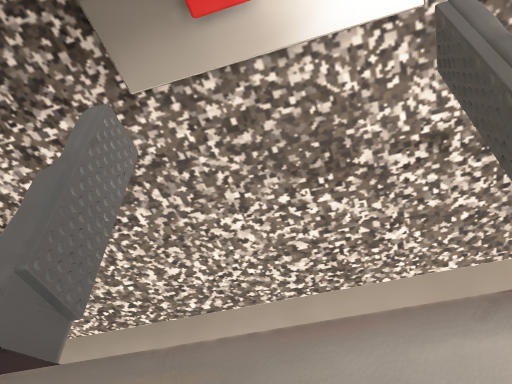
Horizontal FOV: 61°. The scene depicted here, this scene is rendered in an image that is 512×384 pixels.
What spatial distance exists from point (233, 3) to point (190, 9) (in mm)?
19

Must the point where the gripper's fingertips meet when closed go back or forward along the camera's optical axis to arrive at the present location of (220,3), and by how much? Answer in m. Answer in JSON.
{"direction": "forward", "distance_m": 0.046}

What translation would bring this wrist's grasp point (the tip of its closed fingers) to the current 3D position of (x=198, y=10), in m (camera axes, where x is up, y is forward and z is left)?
(0.045, 0.048, 0.029)

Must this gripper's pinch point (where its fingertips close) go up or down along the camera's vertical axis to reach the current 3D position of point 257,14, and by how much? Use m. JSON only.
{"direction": "up", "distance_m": 0.053}

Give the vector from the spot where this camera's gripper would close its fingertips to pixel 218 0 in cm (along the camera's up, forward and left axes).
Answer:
(4.8, 4.5, 2.0)

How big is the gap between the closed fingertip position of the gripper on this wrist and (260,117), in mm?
131

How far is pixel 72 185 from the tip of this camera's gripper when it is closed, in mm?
67

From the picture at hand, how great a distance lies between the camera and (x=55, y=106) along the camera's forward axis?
10.55 inches

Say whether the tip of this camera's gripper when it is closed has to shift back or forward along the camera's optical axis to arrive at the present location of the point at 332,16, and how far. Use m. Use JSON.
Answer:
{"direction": "forward", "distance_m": 0.071}

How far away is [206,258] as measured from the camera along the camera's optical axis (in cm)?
36.3

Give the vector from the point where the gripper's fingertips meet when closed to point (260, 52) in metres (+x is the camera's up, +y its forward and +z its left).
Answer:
(0.038, 0.084, 0.002)

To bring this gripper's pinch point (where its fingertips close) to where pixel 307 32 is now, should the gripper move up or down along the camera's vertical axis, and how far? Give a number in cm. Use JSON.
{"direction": "up", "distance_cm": 4.6}

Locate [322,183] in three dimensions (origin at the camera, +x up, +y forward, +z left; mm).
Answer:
(6, 308, -47)

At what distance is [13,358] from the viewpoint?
0.080 meters

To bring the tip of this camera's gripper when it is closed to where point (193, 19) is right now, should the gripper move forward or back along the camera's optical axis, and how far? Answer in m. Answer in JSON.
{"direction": "forward", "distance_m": 0.073}

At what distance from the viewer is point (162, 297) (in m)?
0.400

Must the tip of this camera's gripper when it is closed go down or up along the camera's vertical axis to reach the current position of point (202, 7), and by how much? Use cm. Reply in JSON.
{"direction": "up", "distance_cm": 4.6}

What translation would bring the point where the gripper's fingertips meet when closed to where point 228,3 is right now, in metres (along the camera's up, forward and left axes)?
(0.047, 0.046, 0.016)
